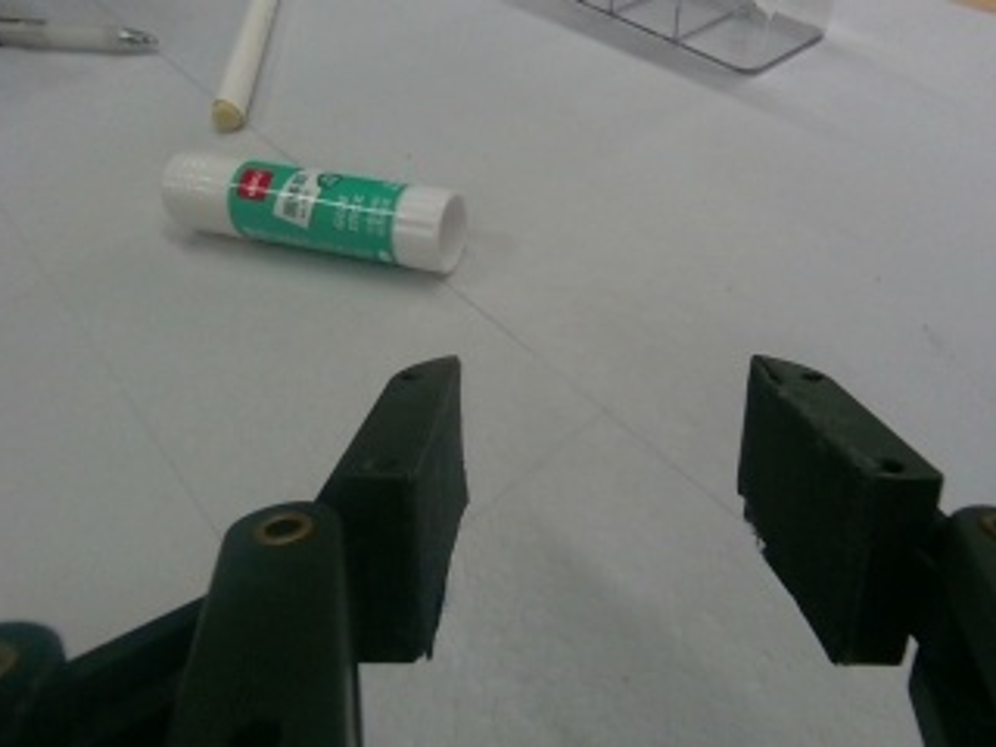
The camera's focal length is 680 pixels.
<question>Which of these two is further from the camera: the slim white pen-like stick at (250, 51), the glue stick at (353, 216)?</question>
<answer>slim white pen-like stick</answer>
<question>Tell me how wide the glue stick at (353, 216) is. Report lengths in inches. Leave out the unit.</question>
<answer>0.9</answer>
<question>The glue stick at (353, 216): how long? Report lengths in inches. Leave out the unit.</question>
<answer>3.9</answer>
